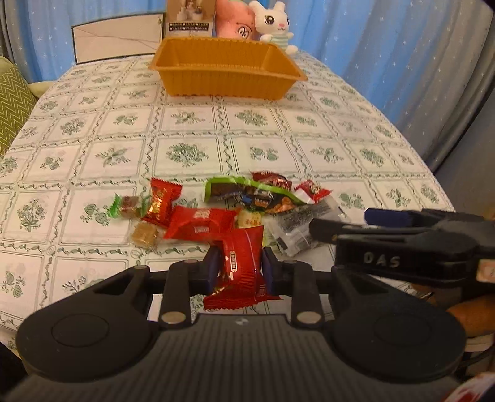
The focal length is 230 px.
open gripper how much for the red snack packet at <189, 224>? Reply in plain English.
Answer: The width of the red snack packet at <189, 224> is 2.9 centimeters.
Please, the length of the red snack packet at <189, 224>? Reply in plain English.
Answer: Taking its longest dimension, the red snack packet at <189, 224> measures about 5.7 centimeters.
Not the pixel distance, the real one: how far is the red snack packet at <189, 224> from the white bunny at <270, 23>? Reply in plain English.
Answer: The distance from the red snack packet at <189, 224> to the white bunny at <270, 23> is 60.3 centimeters.
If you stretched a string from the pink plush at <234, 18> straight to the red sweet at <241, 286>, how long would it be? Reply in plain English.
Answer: A string stretched from the pink plush at <234, 18> to the red sweet at <241, 286> would measure 67.8 centimeters.
